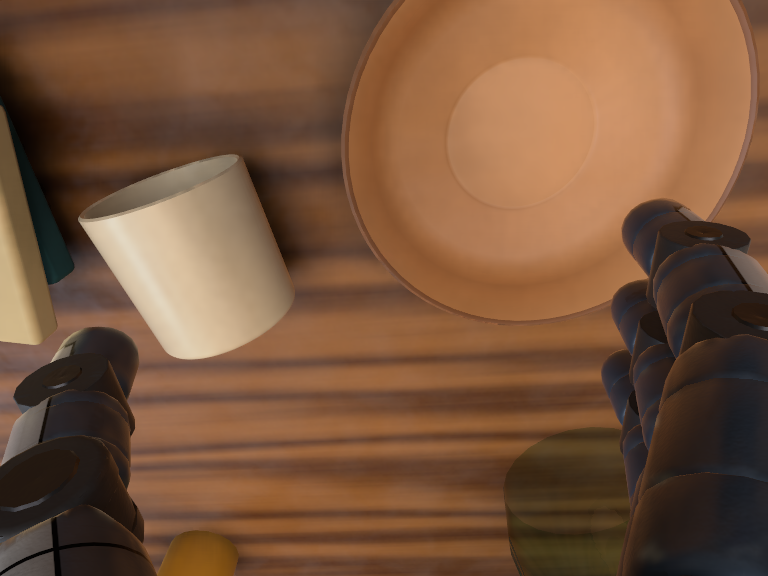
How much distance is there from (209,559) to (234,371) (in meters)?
0.211

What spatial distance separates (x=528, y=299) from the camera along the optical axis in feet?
0.960

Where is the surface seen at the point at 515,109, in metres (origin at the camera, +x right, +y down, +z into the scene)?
(0.075, -0.102, 0.273)

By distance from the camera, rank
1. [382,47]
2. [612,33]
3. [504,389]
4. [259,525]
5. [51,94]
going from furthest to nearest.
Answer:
1. [259,525]
2. [504,389]
3. [51,94]
4. [612,33]
5. [382,47]

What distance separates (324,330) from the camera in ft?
1.169

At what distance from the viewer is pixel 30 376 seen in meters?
0.111

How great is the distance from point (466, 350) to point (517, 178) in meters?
0.135

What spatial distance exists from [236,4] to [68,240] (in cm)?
19.5

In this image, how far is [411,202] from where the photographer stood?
0.289 meters

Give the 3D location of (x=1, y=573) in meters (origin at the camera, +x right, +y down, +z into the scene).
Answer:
(-0.054, 0.040, 0.067)

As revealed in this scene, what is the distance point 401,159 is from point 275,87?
3.31 inches

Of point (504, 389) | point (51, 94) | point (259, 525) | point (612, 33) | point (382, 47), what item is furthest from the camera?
point (259, 525)

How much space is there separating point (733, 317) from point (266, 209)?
0.918 ft

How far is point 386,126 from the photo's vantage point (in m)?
0.266

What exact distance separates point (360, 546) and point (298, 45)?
0.448m

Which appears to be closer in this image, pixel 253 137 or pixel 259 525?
pixel 253 137

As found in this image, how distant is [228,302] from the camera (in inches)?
9.98

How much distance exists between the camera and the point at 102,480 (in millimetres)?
82

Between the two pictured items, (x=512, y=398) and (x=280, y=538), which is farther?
(x=280, y=538)

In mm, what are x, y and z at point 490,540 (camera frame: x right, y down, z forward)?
(104, 247, 468)

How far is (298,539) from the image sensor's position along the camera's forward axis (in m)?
0.476

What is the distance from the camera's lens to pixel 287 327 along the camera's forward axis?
14.02 inches

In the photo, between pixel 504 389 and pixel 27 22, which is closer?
pixel 27 22
